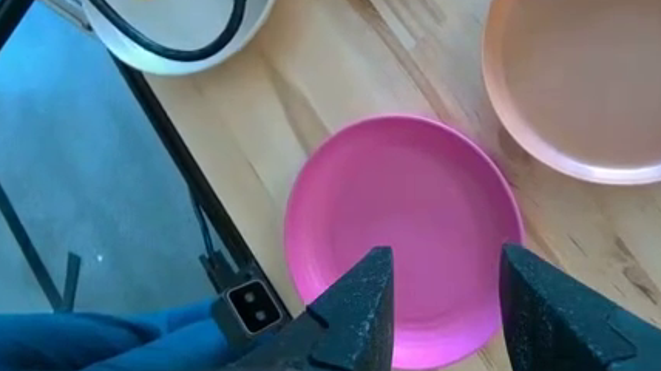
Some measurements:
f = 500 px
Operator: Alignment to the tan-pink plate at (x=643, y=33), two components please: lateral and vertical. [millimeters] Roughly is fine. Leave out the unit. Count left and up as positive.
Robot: -151, 32
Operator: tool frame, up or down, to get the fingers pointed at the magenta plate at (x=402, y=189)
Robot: down
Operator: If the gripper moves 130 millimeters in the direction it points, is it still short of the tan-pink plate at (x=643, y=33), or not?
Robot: Yes.
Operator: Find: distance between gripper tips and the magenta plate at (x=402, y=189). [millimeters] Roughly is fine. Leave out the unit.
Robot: 293
